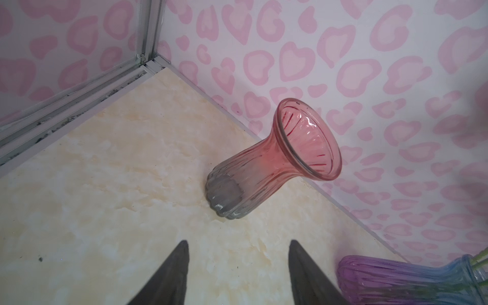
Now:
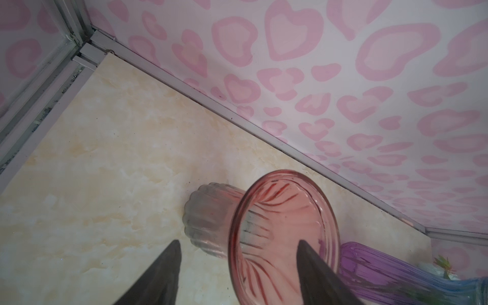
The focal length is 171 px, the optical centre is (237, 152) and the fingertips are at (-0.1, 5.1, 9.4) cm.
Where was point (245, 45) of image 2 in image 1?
[264, 69]
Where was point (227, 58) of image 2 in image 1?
[250, 78]
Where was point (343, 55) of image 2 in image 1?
[328, 78]
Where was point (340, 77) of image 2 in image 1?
[327, 94]
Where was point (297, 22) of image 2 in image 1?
[299, 55]
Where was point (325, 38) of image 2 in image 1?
[316, 66]
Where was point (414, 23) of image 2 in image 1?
[366, 58]
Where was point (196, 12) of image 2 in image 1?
[236, 46]
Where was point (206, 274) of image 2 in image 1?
[219, 246]
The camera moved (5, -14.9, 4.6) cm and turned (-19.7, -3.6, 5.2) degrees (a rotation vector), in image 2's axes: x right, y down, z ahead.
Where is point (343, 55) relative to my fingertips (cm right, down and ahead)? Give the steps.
In image 1: (328, 78)
Lens distortion: small
With the camera's turn undone = (328, 78) rotated by (19.7, 3.6, -5.2) degrees = (358, -26)
Shift in y = -26 - 55 = -81 px
Pixels from centre = -26 - 152 = -178 px
Depth = (focal length × move down - pixels from centre × move ahead) / shift = (171 × (-14.9) - (-178) × 4.6) / (-81) = (-2547.9 - (-818.8)) / (-81) = -1729.1 / (-81) = 21.3 cm
Right of the camera ≈ 13.2 cm
Down from the camera ≈ -11.2 cm
Offset = (right, down, depth) - fingertips = (13.2, -11.2, 21.3) - (-0.1, 5.1, 9.4) = (13.3, -16.3, 11.9) cm
Is that point where the fingertips would close? no
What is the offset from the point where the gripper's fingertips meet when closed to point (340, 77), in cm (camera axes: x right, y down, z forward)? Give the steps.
In image 1: (327, 94)
Lens distortion: small
With the camera's turn undone = (327, 94) rotated by (19.7, 3.6, -5.2) degrees = (353, 0)
Shift in y = 0 - 77 = -77 px
Pixels from centre = 0 - 152 = -152 px
Depth = (focal length × move down - pixels from centre × move ahead) / shift = (171 × (-14.9) - (-152) × 4.6) / (-77) = (-2547.9 - (-699.2)) / (-77) = -1848.7 / (-77) = 24.0 cm
Right of the camera ≈ 14.5 cm
Down from the camera ≈ -9.8 cm
Offset = (right, down, depth) - fingertips = (14.5, -9.8, 24.0) - (-0.1, 5.1, 9.4) = (14.6, -14.9, 14.6) cm
Is that point where the fingertips would close? no
